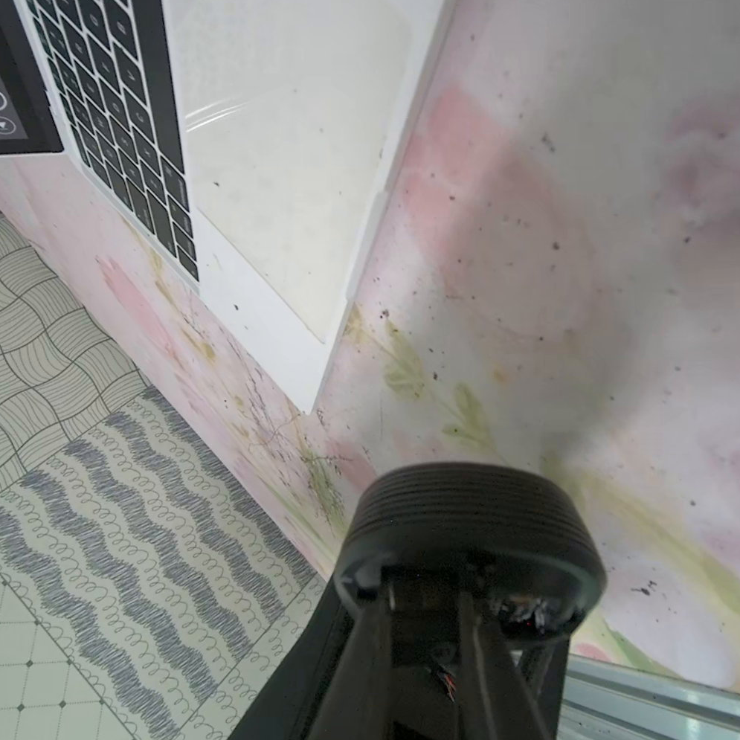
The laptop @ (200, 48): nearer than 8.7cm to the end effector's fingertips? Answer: No
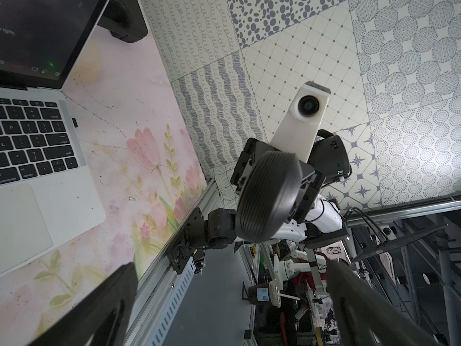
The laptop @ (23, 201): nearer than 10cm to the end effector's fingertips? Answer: No
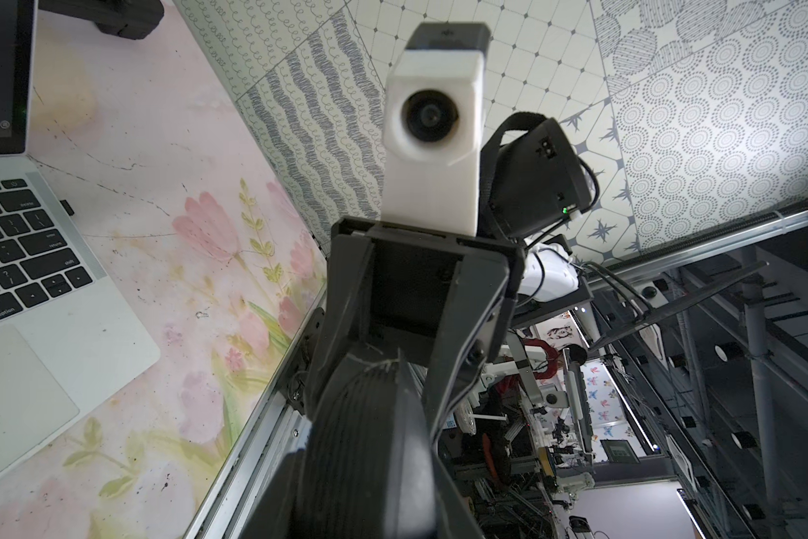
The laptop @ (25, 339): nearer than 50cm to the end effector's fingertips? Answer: Yes
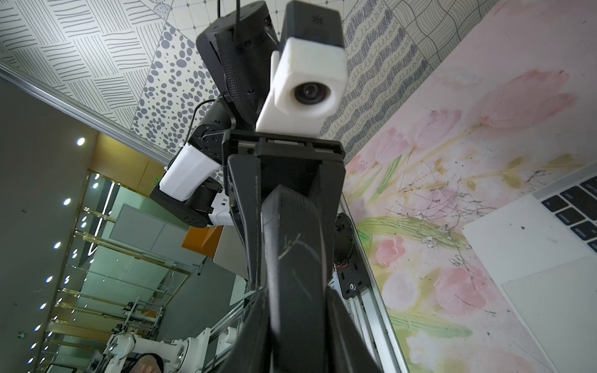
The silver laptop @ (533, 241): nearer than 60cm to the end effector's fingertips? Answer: Yes
